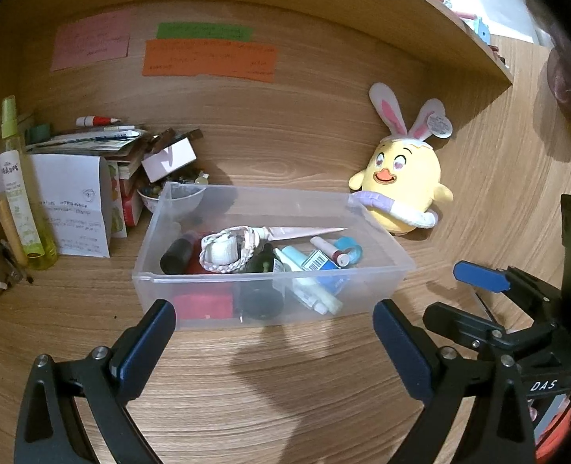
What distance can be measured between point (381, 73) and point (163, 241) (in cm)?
45.9

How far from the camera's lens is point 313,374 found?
18.6 cm

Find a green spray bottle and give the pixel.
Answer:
[19, 191]

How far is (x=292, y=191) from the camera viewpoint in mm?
315

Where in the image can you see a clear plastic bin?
(383, 231)

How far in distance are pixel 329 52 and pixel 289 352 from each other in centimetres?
43.4

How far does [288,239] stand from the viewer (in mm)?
336

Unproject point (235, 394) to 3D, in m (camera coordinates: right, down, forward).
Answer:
(-0.038, 0.129, 0.158)

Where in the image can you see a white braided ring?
(228, 250)

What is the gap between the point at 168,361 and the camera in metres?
0.167

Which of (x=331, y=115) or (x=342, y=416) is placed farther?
(x=331, y=115)

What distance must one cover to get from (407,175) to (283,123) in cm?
22.1

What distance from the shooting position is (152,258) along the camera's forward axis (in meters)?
0.178

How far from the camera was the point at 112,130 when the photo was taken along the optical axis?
8.95 inches

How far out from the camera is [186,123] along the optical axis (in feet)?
1.079

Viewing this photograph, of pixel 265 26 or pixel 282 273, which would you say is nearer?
pixel 282 273

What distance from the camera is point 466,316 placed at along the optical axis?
0.100 metres

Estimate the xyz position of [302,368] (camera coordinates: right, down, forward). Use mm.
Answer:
(16, 120, 189)

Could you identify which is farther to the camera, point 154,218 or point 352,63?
point 352,63

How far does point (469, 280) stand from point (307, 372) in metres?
0.168
